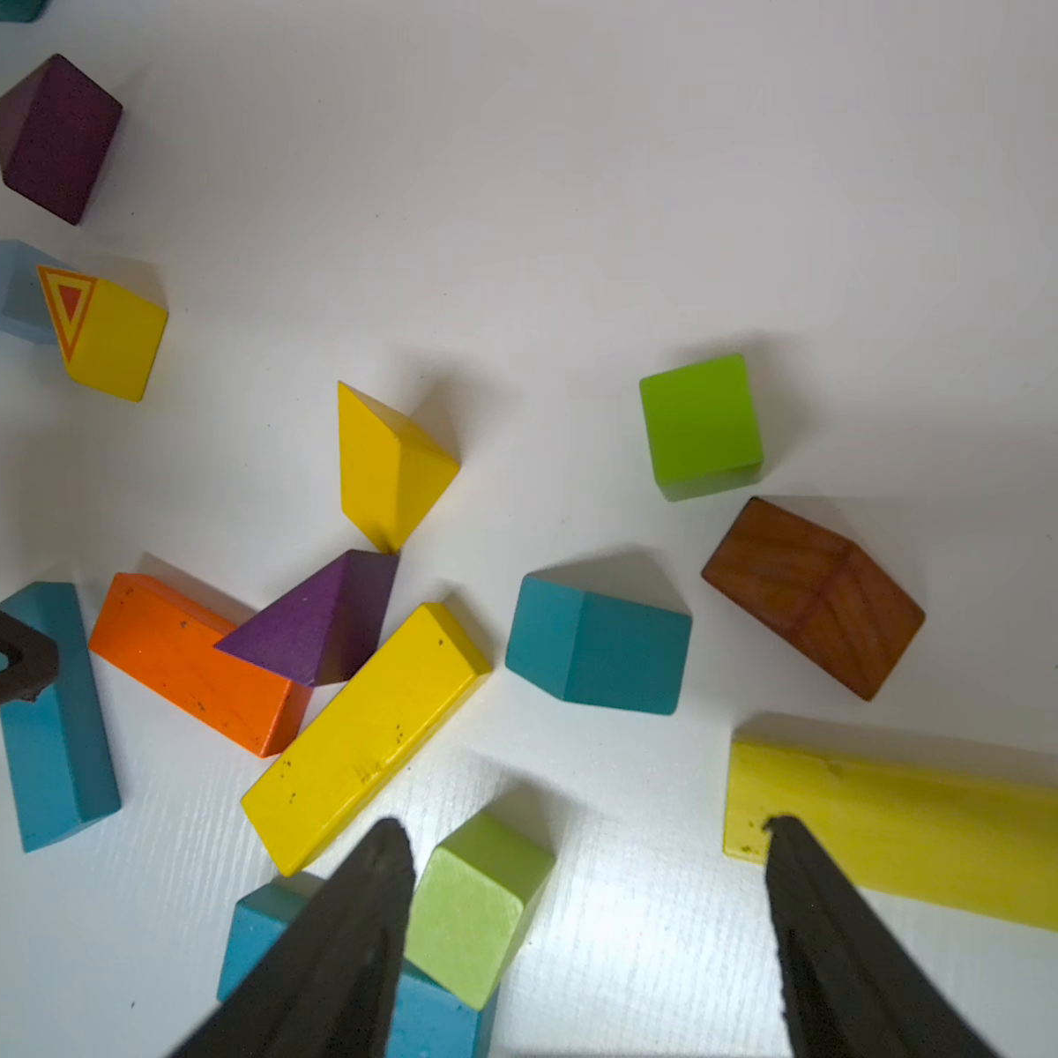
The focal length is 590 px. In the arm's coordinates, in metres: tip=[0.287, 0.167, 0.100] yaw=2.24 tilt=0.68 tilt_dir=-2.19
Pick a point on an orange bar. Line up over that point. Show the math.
Orange bar: at (156, 633)
Where the gripper would land: (645, 750)
Offset right in the image ≈ -0.179 m
Offset up in the image ≈ 0.032 m
Image right, in the arm's axes = (cos(yaw), sin(yaw)) = (cos(2.24), sin(2.24)) = (-0.620, 0.784)
Image up, in the arm's axes = (-sin(yaw), cos(yaw)) = (-0.784, -0.620)
Move = offset right * image right + offset up * image up = -0.179 * (-0.620, 0.784) + 0.032 * (-0.784, -0.620) = (0.086, -0.160) m
Target = tip + move = (0.287, 0.167) + (0.086, -0.160) = (0.373, 0.007) m
Length of the move = sqrt(0.086^2 + (-0.160)^2) = 0.182 m
Lined up already (within 0.02 m)? 0.182 >= 0.02, so no
